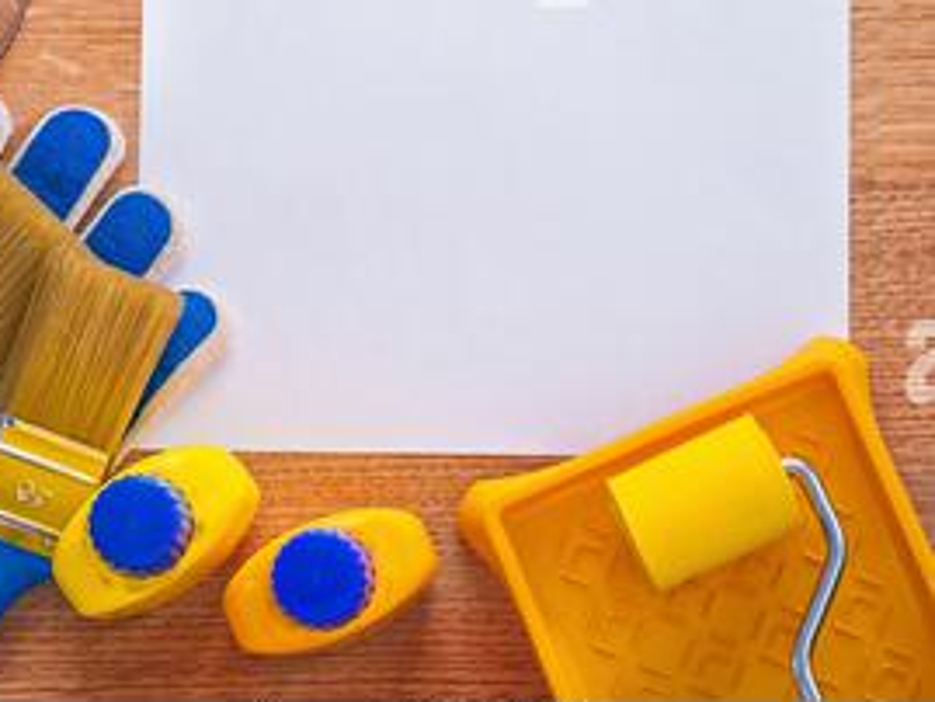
Input: How wide does the paint roller measure?
A: 11.4 centimetres
B: 20.1 centimetres
C: 6.5 centimetres
D: 35.6 centimetres
Output: C
Input: How far should the jaws open to grab the brush bristle at (88,349)?
A: 8.2 centimetres
B: 4.0 centimetres
C: 16.9 centimetres
D: 34.9 centimetres
Output: B
Input: Estimate the camera's range to the brush bristle at (88,349).
A: 449.8 centimetres
B: 94.9 centimetres
C: 206.6 centimetres
D: 43.6 centimetres
Output: B
Input: Distance from the small paint brush at (46,443) to the brush bristle at (88,349)?
A: 1.8 centimetres
B: 3.0 centimetres
Output: B
